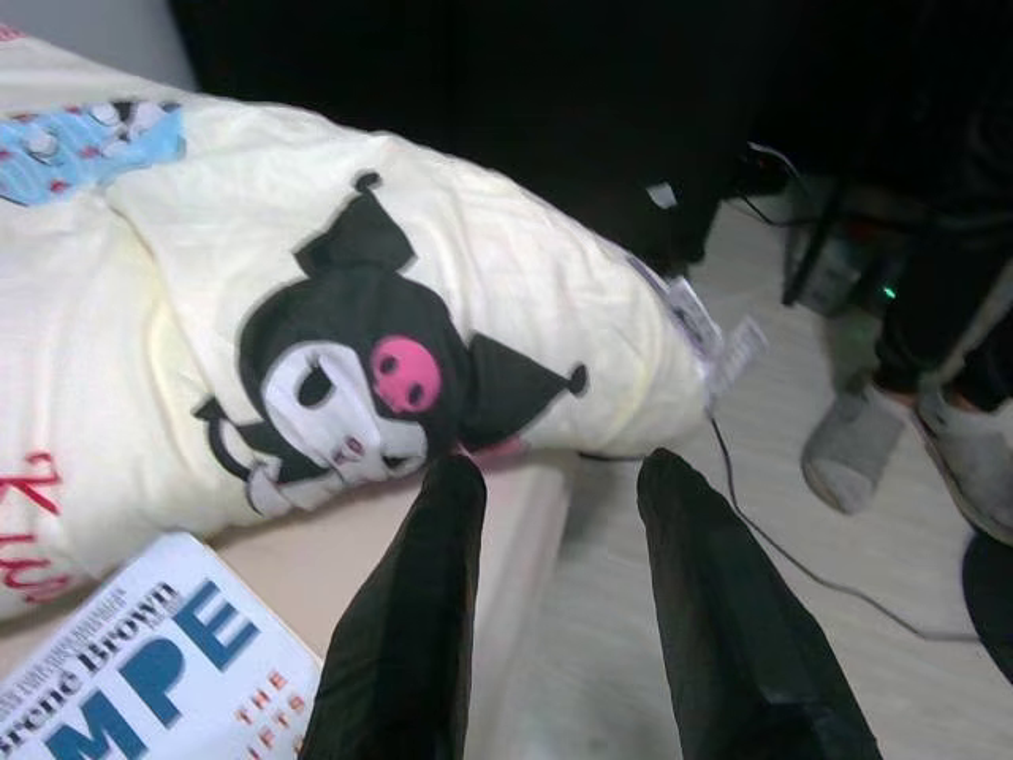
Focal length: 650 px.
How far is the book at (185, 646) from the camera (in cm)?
31.1
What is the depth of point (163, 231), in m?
0.369
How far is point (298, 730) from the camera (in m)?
0.297
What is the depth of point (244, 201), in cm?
38.8
